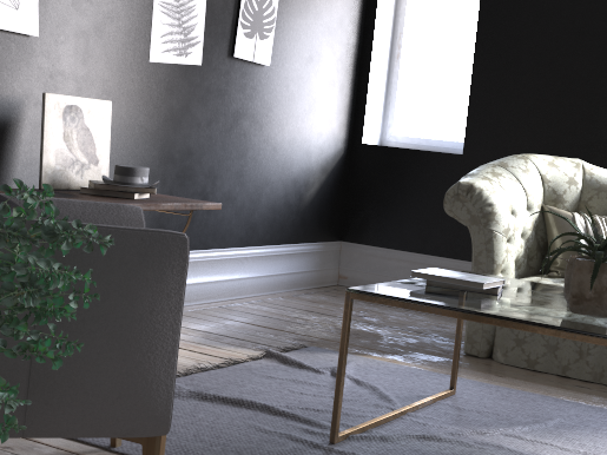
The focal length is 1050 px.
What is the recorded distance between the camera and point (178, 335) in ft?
9.26

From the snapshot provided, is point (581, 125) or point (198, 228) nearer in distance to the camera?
point (198, 228)

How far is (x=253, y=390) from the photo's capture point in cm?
446

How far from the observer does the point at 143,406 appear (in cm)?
281

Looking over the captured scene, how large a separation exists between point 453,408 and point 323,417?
0.65 metres

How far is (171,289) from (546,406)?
2427 mm

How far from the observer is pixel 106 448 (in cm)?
354

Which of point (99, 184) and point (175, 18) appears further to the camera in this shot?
point (175, 18)

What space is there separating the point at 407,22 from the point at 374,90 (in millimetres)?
614

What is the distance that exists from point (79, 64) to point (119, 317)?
293 centimetres

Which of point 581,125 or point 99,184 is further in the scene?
point 581,125

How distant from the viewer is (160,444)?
288 centimetres

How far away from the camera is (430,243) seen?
24.9 ft

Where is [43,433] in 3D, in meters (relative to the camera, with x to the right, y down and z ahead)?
(-0.65, 0.52, 2.77)

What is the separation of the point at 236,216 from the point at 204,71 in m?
1.00

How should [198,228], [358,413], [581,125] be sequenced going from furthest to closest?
[581,125]
[198,228]
[358,413]

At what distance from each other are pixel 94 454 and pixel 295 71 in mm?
4083

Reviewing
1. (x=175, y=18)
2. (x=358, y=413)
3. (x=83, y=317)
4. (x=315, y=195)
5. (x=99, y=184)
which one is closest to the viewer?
(x=83, y=317)

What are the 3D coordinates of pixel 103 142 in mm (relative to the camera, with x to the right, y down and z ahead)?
(-970, -420, 5191)

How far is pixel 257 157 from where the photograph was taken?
6869 millimetres

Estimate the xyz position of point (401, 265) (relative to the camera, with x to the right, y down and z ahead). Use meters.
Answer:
(0.72, 0.28, 7.68)

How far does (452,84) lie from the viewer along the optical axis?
7.83m

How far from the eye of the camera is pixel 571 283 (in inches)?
145
